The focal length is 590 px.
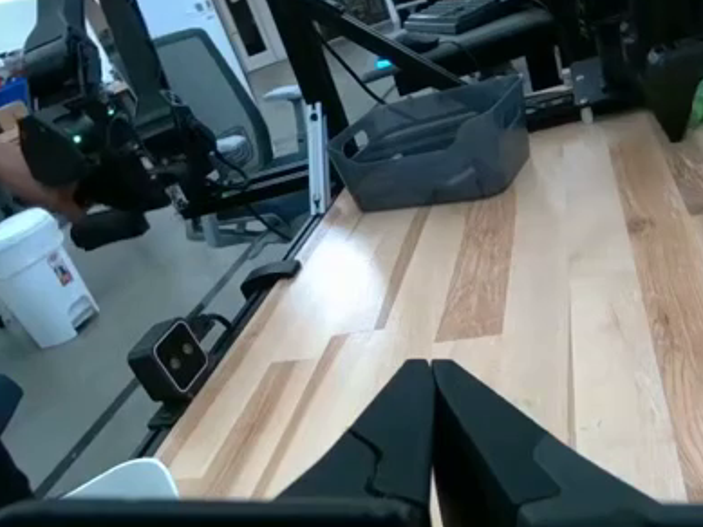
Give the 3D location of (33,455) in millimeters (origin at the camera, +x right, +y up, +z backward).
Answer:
(-1122, -681, -2078)

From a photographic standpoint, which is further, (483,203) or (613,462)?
(483,203)

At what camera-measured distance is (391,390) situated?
0.089 m

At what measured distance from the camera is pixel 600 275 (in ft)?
1.310

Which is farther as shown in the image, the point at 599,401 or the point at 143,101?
the point at 143,101

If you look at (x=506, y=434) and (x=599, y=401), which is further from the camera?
(x=599, y=401)

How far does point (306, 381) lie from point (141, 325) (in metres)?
2.552

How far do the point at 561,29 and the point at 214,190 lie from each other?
0.674 metres

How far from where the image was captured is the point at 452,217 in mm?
574

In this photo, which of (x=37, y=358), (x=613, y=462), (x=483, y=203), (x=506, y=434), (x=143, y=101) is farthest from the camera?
(x=37, y=358)

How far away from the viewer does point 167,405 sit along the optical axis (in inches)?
17.32

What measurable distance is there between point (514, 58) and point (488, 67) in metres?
0.050

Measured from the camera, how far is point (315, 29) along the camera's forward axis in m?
0.737

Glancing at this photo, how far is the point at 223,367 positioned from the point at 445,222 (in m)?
0.249

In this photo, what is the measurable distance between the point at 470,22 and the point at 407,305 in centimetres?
91.1

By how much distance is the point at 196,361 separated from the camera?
1.492 feet

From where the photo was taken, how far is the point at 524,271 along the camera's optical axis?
439mm

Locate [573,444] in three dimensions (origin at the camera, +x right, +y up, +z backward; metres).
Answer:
(0.110, -0.090, -0.281)

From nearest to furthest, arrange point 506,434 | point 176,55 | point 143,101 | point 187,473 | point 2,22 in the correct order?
1. point 506,434
2. point 187,473
3. point 143,101
4. point 176,55
5. point 2,22

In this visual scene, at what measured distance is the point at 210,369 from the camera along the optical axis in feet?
1.542

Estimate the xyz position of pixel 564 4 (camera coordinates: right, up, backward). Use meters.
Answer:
(0.374, 0.454, -1.024)

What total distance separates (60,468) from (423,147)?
182.9 cm

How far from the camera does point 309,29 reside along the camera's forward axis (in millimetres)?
736
